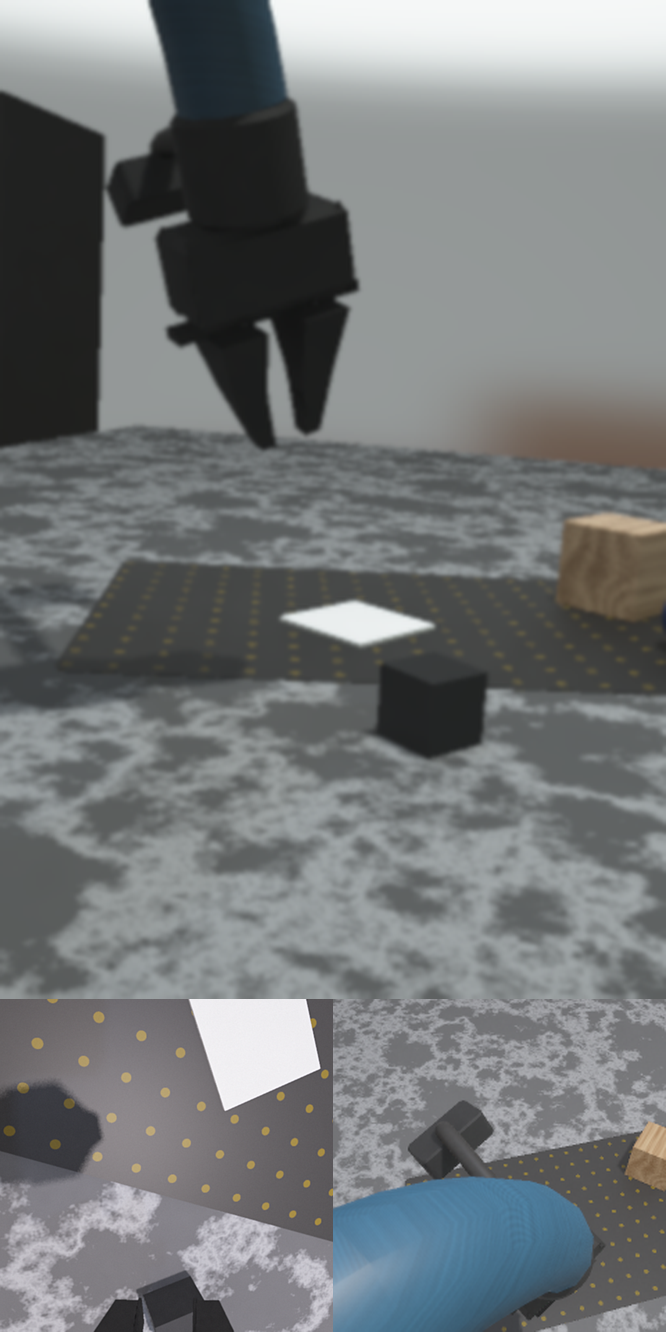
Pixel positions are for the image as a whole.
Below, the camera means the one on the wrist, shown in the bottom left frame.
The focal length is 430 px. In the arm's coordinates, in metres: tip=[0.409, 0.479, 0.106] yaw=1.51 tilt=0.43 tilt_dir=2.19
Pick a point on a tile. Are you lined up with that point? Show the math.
Tile: at (254, 1044)
Where the gripper would land: (112, 1179)
Gap right in the image ≈ 0.083 m
Gap up in the image ≈ 0.071 m
Image right, in the arm's axes = (cos(yaw), sin(yaw)) = (cos(1.51), sin(1.51)) = (0.061, 0.998)
Image up, in the arm's axes = (-sin(yaw), cos(yaw)) = (-0.998, 0.061)
Move = gap right · image right + gap up · image up = 0.083 · (0.061, 0.998) + 0.071 · (-0.998, 0.061) = (-0.066, 0.087) m
Goal = tip + move = (0.409, 0.479) + (-0.066, 0.087) = (0.343, 0.566) m
Length of the move = √((-0.066)² + 0.087²) = 0.109 m
Lined up (within 0.02 m)? 0.109 ≥ 0.02, so no
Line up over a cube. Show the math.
Cube: at (172, 1305)
Where the gripper would land: (112, 1179)
Gap right in the image ≈ 0.028 m
Gap up in the image ≈ -0.076 m
Image right, in the arm's axes = (cos(yaw), sin(yaw)) = (cos(1.51), sin(1.51)) = (0.061, 0.998)
Image up, in the arm's axes = (-sin(yaw), cos(yaw)) = (-0.998, 0.061)
Move = gap right · image right + gap up · image up = 0.028 · (0.061, 0.998) + (-0.076) · (-0.998, 0.061) = (0.078, 0.023) m
Goal = tip + move = (0.409, 0.479) + (0.078, 0.023) = (0.487, 0.502) m
Length of the move = √(0.078² + 0.023²) = 0.081 m
Lined up already (within 0.02 m)? 0.081 ≥ 0.02, so no
